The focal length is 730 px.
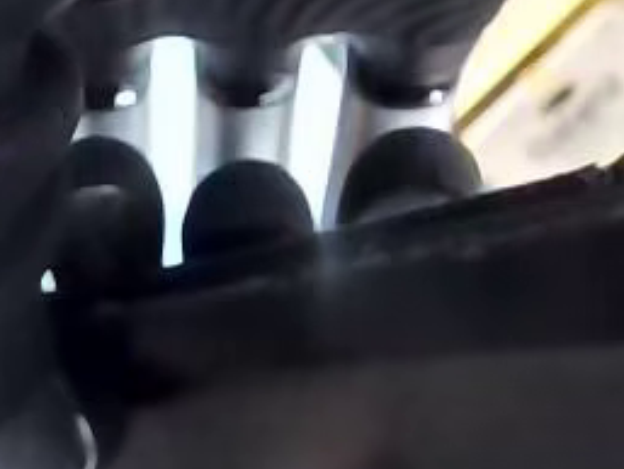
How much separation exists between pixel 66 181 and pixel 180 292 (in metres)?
0.028

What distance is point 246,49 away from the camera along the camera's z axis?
10.1 centimetres

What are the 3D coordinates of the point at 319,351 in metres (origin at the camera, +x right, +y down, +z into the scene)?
(0.001, 0.014, 0.092)

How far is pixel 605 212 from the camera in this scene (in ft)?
0.289

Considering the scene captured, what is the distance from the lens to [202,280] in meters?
0.098

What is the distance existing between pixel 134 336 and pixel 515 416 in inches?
1.90

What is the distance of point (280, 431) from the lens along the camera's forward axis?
0.091m

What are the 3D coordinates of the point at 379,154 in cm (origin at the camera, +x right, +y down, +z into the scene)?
(0.9, -1.1, 11.2)

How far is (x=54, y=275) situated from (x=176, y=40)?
3.8cm

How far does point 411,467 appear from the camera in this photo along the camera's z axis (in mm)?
88

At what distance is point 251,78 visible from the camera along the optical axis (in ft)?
0.354

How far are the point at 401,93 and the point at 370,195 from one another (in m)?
0.016

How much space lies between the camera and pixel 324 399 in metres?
0.091

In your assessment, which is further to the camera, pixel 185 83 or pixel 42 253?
pixel 185 83

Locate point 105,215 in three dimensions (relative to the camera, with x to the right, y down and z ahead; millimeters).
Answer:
(-30, -3, 106)

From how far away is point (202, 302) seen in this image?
97 mm

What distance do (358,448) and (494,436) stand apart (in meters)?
0.015

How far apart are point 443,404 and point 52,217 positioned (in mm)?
49

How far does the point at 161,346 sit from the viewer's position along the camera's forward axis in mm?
97

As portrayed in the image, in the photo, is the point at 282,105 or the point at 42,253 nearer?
the point at 42,253
